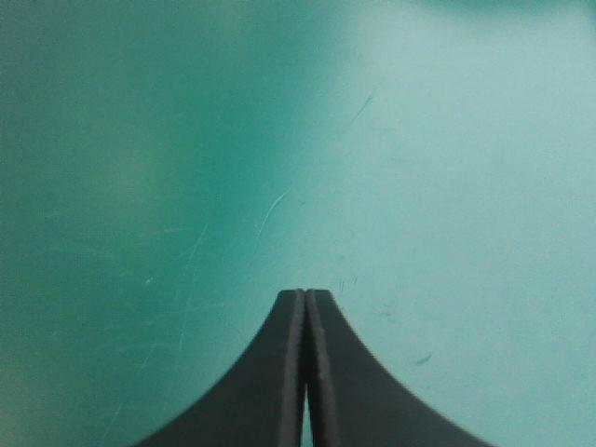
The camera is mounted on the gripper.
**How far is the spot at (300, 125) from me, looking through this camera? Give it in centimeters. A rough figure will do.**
approx. 27 cm

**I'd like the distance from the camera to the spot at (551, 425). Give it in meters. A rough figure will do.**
approx. 0.18 m

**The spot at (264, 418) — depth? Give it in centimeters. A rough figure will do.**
approx. 7 cm

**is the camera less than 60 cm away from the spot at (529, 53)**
yes

